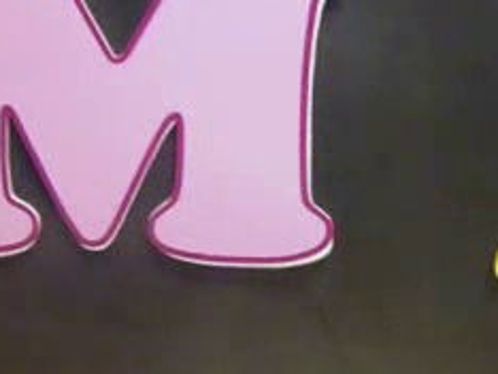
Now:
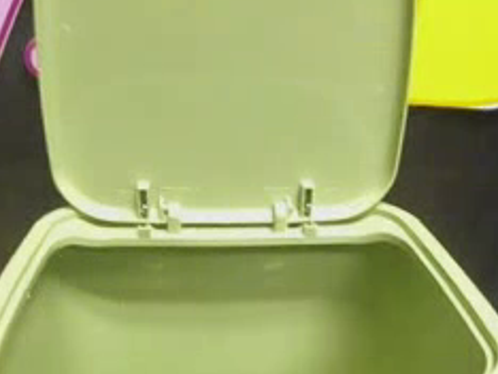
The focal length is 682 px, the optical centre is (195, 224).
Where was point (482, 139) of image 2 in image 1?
out of view
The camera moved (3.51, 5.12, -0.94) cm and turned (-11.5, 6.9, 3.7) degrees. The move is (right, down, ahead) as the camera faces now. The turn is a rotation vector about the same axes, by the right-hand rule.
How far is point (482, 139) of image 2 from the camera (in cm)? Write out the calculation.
Same point in image 1: out of view, so can't triangulate
Depth ≈ 61.8 cm
